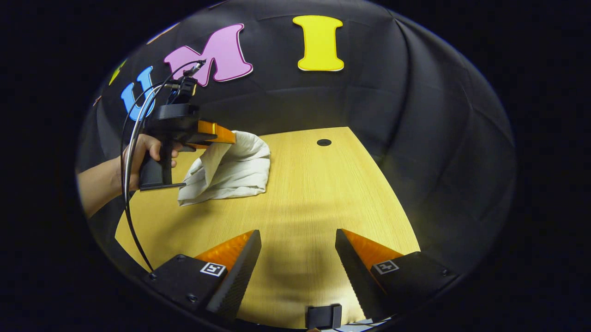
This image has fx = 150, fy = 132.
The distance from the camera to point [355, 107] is 0.557 m.
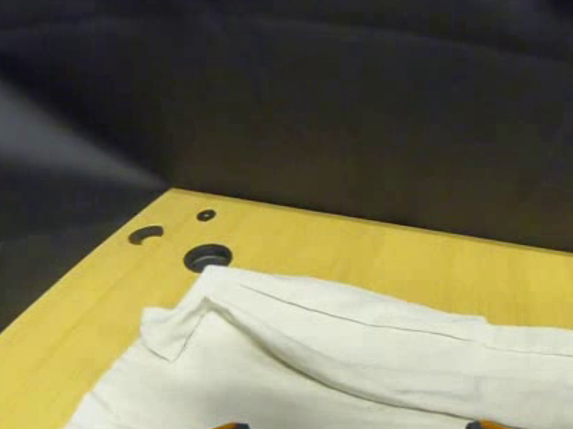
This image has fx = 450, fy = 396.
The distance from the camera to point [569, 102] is 0.318 m.
